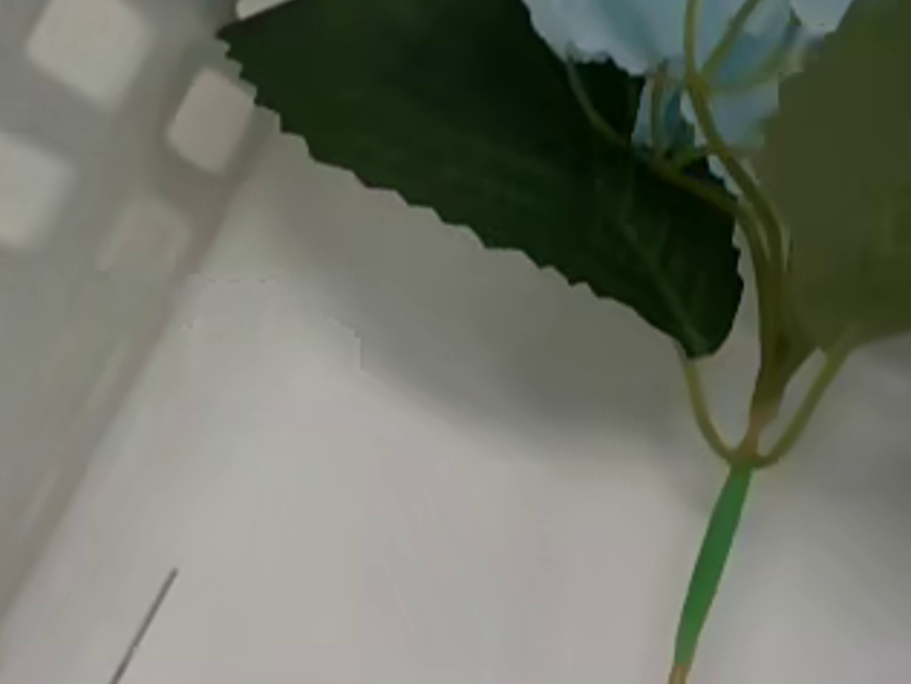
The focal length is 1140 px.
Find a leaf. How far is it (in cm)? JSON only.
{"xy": [451, 93], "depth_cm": 18.5}
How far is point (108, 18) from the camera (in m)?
0.167
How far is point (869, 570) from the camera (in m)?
0.204
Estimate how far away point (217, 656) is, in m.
0.216
